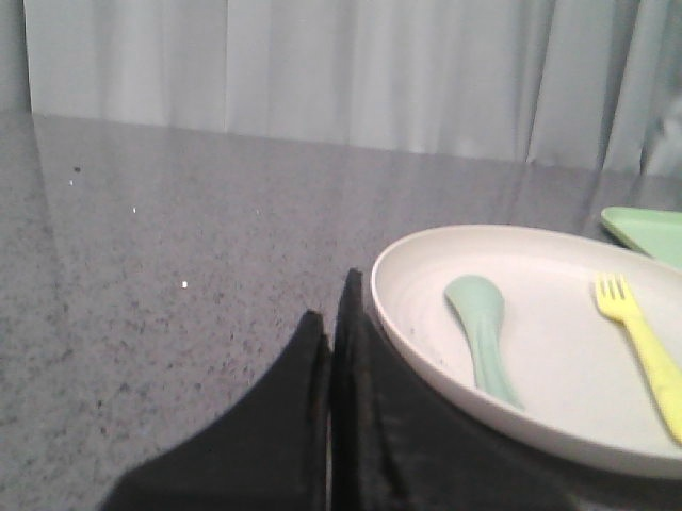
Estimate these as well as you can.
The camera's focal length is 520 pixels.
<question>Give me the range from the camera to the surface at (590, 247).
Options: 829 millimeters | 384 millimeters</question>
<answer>384 millimeters</answer>
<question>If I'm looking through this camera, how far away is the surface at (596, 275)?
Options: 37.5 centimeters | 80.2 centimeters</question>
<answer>37.5 centimeters</answer>
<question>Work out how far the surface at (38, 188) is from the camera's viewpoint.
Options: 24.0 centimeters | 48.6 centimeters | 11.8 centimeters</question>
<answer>48.6 centimeters</answer>
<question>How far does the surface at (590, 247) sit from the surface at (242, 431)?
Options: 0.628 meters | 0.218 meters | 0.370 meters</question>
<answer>0.370 meters</answer>
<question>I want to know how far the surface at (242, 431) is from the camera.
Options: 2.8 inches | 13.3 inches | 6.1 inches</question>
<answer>2.8 inches</answer>
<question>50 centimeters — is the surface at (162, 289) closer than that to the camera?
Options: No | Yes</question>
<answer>Yes</answer>
